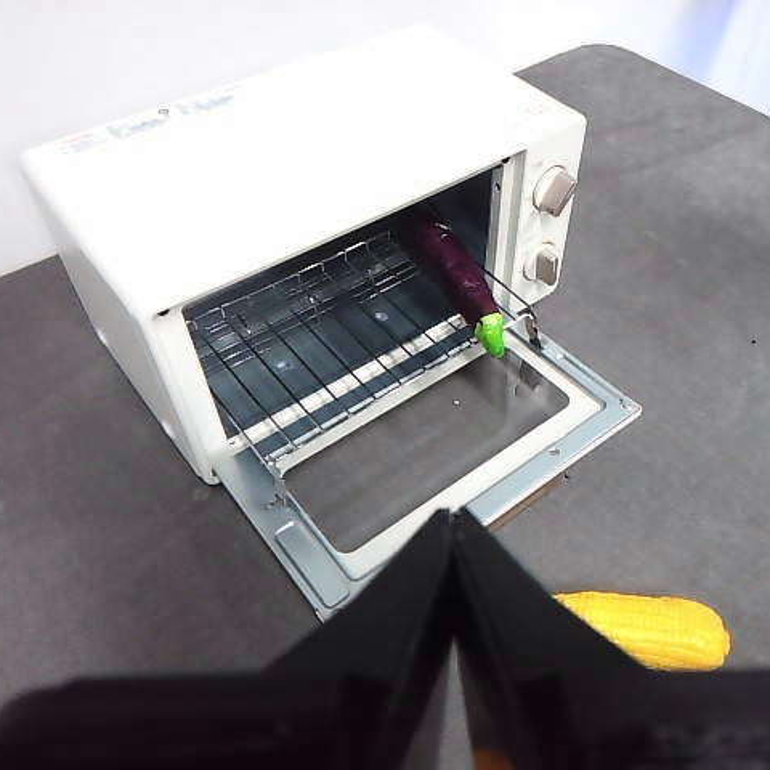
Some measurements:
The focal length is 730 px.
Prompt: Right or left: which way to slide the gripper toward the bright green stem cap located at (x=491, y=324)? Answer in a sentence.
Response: To bring the tool in line with the bright green stem cap located at (x=491, y=324), nudge it right.

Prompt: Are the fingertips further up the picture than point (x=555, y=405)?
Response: No.

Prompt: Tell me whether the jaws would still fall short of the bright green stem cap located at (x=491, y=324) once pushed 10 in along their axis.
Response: Yes

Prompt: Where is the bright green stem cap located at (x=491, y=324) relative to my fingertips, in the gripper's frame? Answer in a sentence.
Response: Measured from the fingertips in the tool frame, the bright green stem cap located at (x=491, y=324) lies 1.1 in right, 3.1 in down and 16.8 in forward.

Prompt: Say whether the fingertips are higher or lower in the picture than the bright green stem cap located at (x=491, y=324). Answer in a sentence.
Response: The fingertips are lower in the picture.

